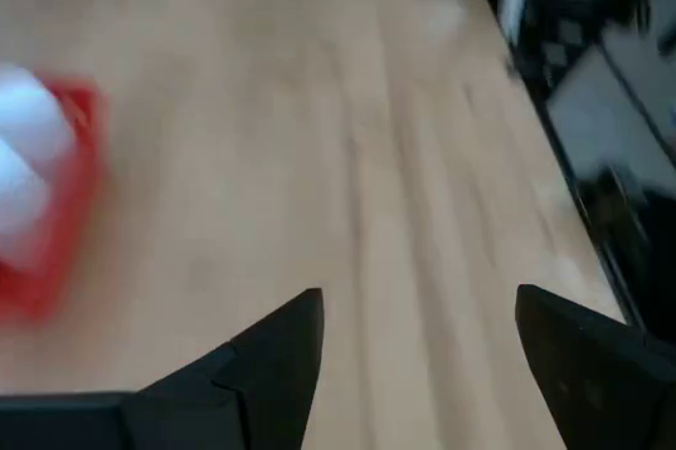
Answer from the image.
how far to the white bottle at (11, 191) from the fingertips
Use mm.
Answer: 211
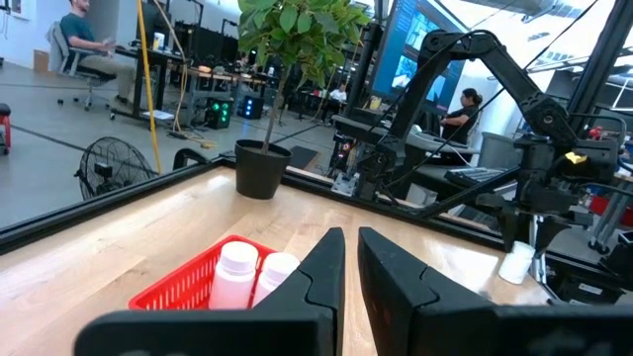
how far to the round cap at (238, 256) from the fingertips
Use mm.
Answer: 219
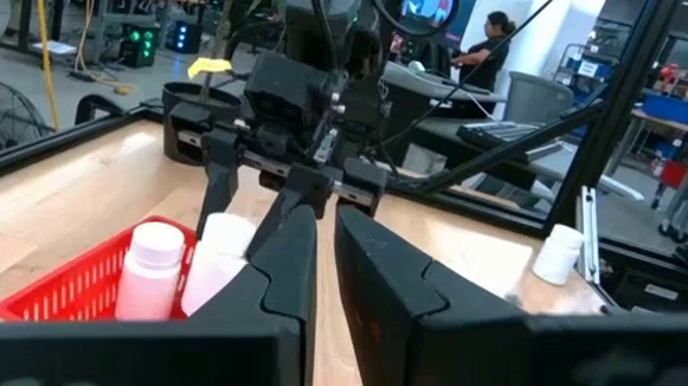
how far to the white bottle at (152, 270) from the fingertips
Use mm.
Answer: 230
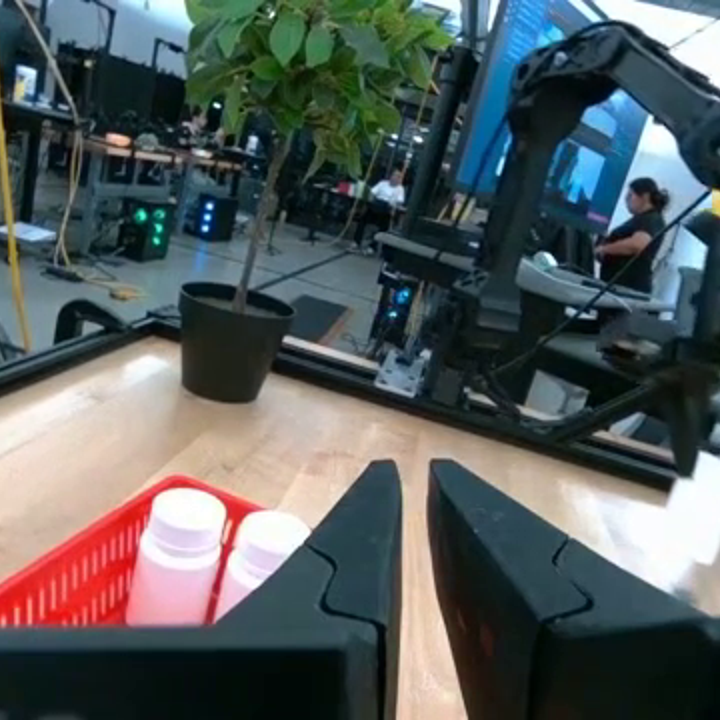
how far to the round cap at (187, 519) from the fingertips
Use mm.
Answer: 220
